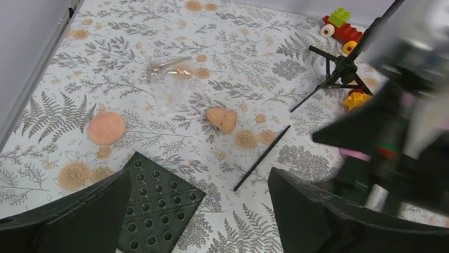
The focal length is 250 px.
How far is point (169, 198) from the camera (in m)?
0.366
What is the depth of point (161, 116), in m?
0.437
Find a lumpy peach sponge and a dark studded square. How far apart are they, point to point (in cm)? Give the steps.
Lumpy peach sponge: pixel (222, 118), depth ≈ 40.8 cm
Dark studded square: pixel (155, 212), depth ≈ 35.5 cm
Gap in the image plane ≈ 17.0 cm
Depth gap = 40.8 - 35.5 = 5.3 cm
Straight-line distance = √(gap in the image plane² + depth gap²) = √(17.0² + 5.3²) = 17.8 cm
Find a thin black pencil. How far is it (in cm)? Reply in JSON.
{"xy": [260, 159], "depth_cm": 41.6}
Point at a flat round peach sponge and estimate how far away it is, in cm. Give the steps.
Position in the image: (106, 127)
Opposite edges: (92, 141), (119, 114)
Apparent span = √((119 - 92)² + (141 - 114)²) = 38 px
Physical span ≈ 6.2 cm
Distance from the camera = focal length × physical span / apparent span = 250 × 6.2 / 38 = 40.8 cm
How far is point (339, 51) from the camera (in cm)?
55.8
